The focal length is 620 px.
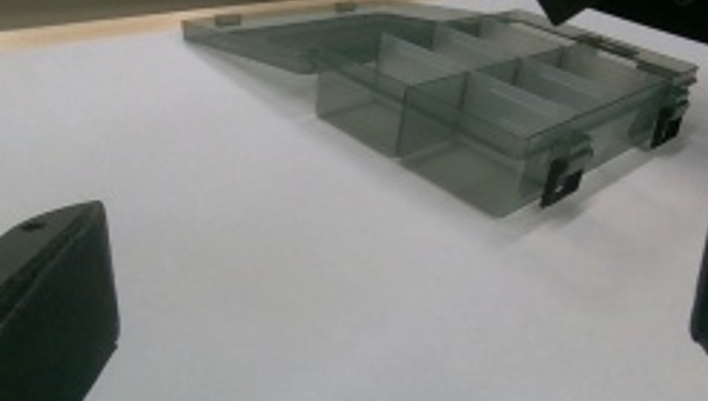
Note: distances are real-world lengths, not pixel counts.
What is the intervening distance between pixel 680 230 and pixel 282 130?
0.20 m

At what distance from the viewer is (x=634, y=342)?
8.68 inches

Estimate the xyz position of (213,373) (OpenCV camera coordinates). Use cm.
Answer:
(-4.2, 5.1, 18.4)

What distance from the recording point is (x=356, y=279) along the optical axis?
0.23m

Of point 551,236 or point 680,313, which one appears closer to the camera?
point 680,313

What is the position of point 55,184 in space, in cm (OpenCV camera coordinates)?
(-12.4, -0.7, 25.5)

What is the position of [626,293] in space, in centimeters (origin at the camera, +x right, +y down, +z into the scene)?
(10.5, 3.6, 24.3)

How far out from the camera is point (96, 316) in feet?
0.28

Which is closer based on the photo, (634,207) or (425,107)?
(425,107)

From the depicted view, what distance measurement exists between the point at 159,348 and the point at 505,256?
140 mm

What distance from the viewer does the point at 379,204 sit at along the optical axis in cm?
27.4

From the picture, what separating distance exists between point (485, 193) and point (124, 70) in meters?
0.23

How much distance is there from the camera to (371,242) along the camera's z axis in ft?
0.82

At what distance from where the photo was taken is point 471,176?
0.910 ft

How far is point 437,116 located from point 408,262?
72 millimetres

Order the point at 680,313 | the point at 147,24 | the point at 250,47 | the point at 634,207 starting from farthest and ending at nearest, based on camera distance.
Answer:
1. the point at 147,24
2. the point at 250,47
3. the point at 634,207
4. the point at 680,313

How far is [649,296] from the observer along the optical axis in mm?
244

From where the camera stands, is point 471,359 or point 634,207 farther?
point 634,207

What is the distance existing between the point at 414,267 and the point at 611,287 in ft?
0.26

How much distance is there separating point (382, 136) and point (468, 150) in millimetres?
52

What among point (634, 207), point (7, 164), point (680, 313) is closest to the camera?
point (680, 313)

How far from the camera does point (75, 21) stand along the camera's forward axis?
1.48 metres

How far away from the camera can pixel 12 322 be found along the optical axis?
0.07 metres
